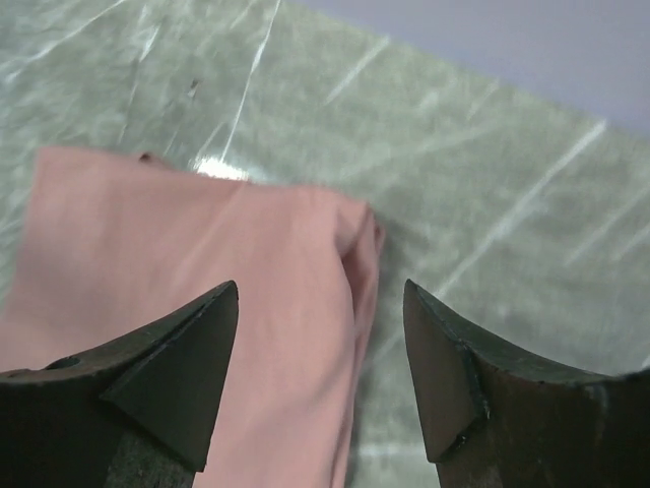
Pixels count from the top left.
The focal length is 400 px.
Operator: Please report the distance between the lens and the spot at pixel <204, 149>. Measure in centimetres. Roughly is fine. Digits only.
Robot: 31
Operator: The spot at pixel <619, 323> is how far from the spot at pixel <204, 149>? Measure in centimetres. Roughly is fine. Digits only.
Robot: 30
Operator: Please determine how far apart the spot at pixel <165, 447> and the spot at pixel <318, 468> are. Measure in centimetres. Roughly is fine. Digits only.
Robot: 21
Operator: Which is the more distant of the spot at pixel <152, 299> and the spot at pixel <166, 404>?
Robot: spot at pixel <152, 299>
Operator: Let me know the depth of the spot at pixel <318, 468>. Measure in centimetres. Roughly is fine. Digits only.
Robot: 27
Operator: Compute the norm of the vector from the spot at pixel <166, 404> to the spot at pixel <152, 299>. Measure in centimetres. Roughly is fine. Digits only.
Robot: 24
